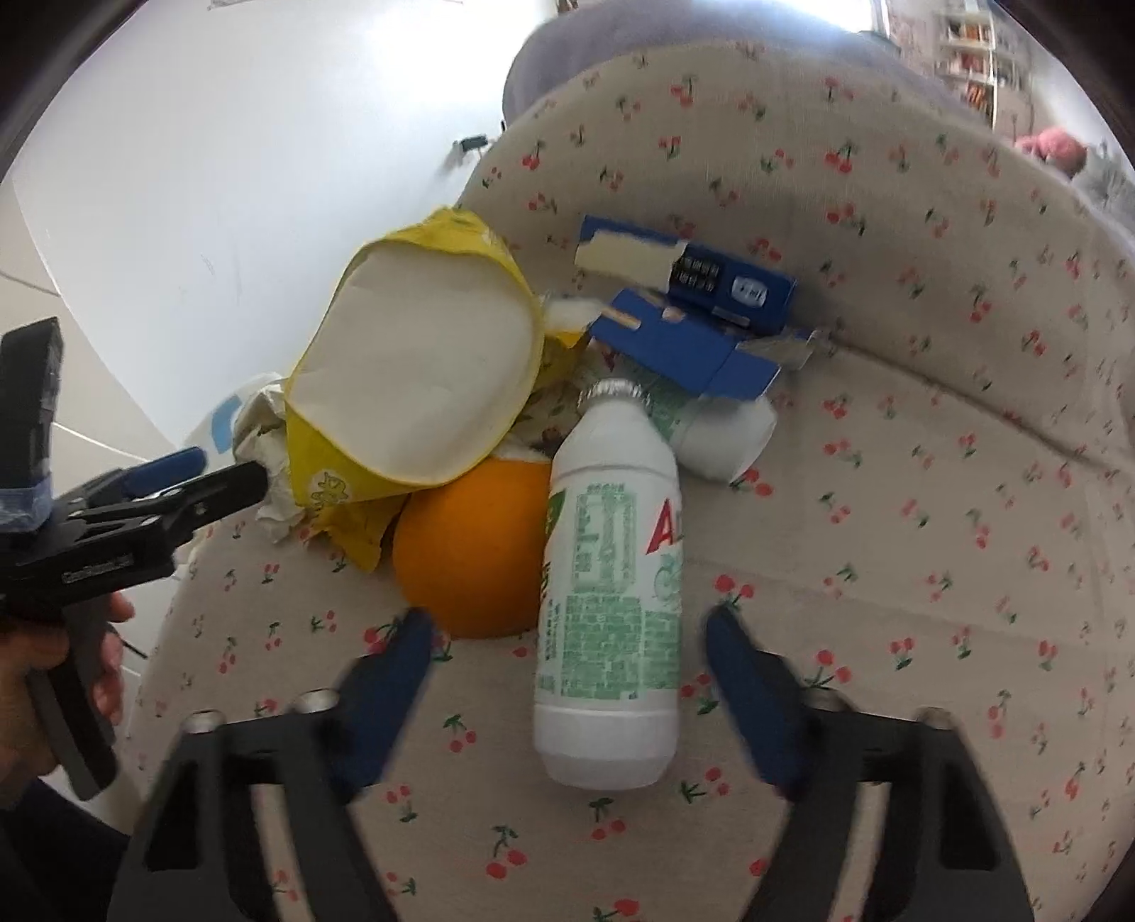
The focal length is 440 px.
Which side of the image would the blue carton seen at (667,340) move toward on its way to the orange fruit seen at (470,536), the left or the right?
Left.
Can you confirm whether the bottle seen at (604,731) is wider than 0.05 metres? Yes or no?
No.
In this photo, which way must the orange fruit seen at (470,536) travel vertically to reach the blue carton seen at (667,340): up or down?
Up.
With respect to the camera, is the blue carton seen at (667,340) moved farther or closer when it's brought to the bottle?
Closer.
what's the camera-frame offset from the bottle seen at (604,731) to the orange fruit seen at (470,536) (left/right, up/down, forward/back)?
Left: 0.038 metres, up: 0.042 metres, forward: 0.038 metres.
